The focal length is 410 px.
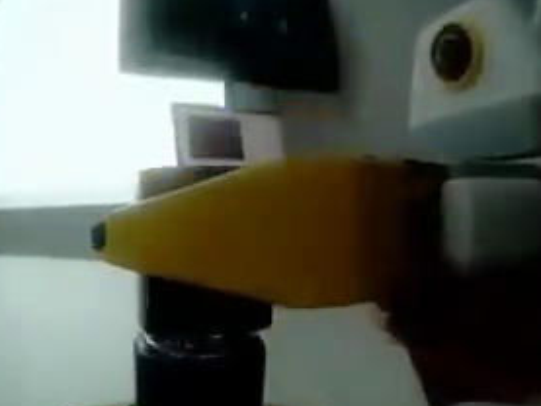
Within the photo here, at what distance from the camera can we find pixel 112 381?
26.3cm

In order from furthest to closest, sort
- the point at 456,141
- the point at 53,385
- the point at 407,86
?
1. the point at 407,86
2. the point at 53,385
3. the point at 456,141

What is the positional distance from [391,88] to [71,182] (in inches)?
45.03

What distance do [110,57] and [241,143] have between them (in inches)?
26.42

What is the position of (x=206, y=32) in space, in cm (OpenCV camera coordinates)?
(-14.4, -43.1, 97.6)

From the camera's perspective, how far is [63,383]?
0.247m

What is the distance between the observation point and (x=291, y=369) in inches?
12.09

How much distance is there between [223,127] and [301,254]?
3.396 ft

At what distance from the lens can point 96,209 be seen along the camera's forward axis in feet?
4.497

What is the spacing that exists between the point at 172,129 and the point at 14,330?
697 mm

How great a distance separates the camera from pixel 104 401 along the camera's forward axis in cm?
23.1

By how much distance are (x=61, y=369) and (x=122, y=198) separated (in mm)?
1148

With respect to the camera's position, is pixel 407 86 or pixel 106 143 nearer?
pixel 407 86

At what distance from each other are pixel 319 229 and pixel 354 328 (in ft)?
1.210

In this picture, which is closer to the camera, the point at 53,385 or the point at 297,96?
the point at 53,385

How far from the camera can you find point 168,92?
132.1 centimetres

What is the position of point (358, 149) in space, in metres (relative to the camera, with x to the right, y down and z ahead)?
(0.261, -0.157, 1.196)

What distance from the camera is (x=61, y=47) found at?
1.412 metres

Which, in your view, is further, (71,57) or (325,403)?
(71,57)

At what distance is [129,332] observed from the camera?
0.381 meters

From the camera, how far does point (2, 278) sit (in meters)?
0.601

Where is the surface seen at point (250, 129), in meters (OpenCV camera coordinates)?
(-0.050, -0.201, 1.135)

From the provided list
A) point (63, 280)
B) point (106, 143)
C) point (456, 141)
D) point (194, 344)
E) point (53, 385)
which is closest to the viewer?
point (194, 344)
